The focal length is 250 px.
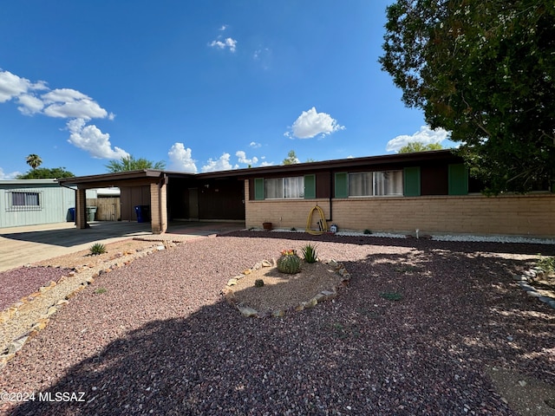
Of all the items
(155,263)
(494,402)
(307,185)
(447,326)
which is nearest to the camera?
(494,402)

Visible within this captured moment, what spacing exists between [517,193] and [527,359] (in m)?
7.52

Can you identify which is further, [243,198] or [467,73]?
[243,198]

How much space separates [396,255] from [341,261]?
1504 millimetres

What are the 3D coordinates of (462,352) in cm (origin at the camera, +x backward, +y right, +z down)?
(-228, 171, 134)

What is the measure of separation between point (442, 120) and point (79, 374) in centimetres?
607

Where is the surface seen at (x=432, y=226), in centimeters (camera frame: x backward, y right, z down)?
(-845, 530, 64)

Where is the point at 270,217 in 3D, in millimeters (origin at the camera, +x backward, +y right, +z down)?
(-11133, -293, 411)

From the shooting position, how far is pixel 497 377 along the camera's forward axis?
1.96 meters

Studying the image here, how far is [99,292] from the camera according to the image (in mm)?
4129

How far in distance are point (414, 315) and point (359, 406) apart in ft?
5.61

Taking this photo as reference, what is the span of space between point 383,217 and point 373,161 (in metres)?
2.08

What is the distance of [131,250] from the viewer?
7.05 metres

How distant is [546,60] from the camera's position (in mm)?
2943

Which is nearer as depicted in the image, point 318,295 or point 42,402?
point 42,402

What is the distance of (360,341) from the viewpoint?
8.18 ft

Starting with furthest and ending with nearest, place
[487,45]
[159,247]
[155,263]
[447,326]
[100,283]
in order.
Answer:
[159,247]
[155,263]
[100,283]
[487,45]
[447,326]

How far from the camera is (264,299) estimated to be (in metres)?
3.54

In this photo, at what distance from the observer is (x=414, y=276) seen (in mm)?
4359

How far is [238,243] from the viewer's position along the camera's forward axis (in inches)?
313

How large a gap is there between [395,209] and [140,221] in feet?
50.9

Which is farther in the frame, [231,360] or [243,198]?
[243,198]

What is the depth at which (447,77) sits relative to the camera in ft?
12.7
